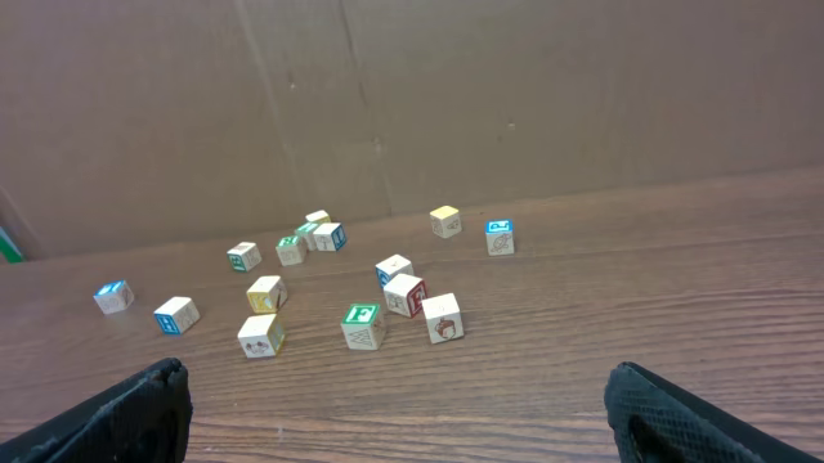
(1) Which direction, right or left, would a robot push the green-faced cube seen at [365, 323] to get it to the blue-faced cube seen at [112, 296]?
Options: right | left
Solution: left
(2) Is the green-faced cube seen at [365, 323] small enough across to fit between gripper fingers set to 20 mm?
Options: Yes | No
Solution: No
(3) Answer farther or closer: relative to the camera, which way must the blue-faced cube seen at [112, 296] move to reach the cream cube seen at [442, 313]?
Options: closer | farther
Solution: closer
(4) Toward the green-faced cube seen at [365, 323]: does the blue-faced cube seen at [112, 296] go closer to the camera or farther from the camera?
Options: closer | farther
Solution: closer
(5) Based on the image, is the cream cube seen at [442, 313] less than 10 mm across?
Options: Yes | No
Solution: No
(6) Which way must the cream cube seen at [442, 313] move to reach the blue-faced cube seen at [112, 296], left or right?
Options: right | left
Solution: left
